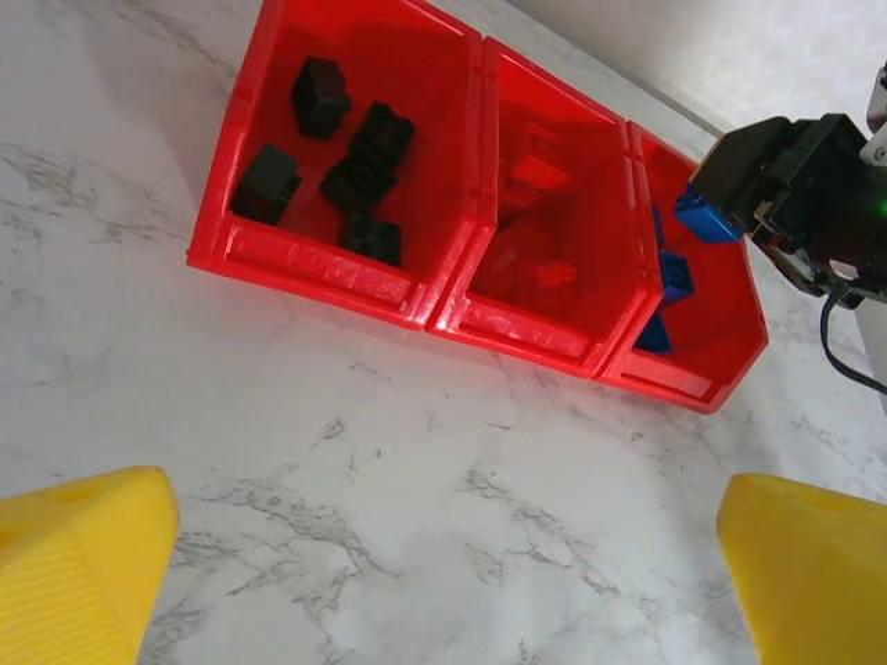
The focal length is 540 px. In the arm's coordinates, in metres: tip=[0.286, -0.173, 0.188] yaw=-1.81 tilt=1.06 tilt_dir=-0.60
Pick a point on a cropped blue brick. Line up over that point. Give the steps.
Cropped blue brick: pixel (697, 215)
Where the gripper would land: (229, 544)
Gap right in the picture ≈ 0.242 m
Gap up in the picture ≈ 0.207 m
Picture right, in the arm's axes = (cos(yaw), sin(yaw)) = (cos(-1.81), sin(-1.81)) = (-0.237, -0.972)
Picture up, in the arm's axes = (-sin(yaw), cos(yaw)) = (0.972, -0.237)
Move = gap right * picture right + gap up * picture up = 0.242 * (-0.237, -0.972) + 0.207 * (0.972, -0.237) = (0.144, -0.284) m
Goal = tip + move = (0.286, -0.173) + (0.144, -0.284) = (0.430, -0.457) m
Length of the move = sqrt(0.144^2 + (-0.284)^2) = 0.318 m
Lined up to begin with (within 0.02 m)? 0.318 >= 0.02, so no
